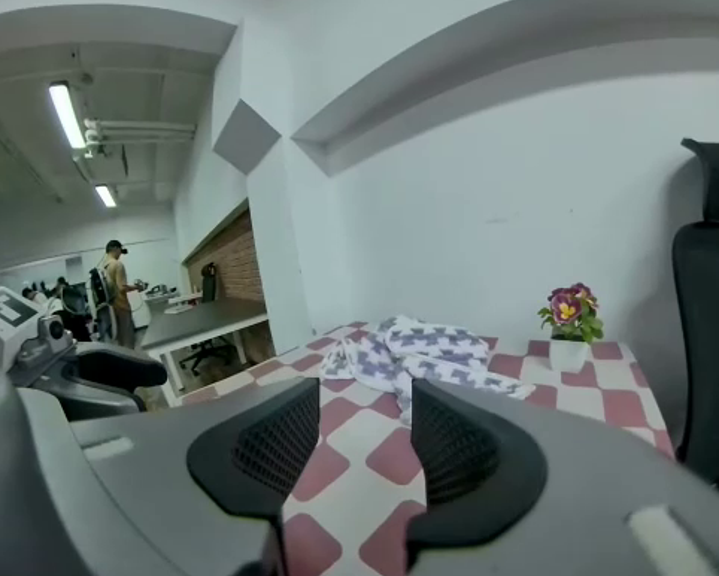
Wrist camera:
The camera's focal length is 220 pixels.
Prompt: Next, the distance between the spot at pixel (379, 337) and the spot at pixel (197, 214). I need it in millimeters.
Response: About 2844 mm.

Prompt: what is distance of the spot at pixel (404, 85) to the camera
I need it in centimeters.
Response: About 50.3 cm.

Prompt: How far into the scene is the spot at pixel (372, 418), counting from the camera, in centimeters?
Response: About 33.8 cm.

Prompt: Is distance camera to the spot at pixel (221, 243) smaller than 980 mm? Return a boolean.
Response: False

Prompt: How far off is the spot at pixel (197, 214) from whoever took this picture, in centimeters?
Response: About 227.1 cm.

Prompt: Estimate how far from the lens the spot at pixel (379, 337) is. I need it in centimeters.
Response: About 49.0 cm.

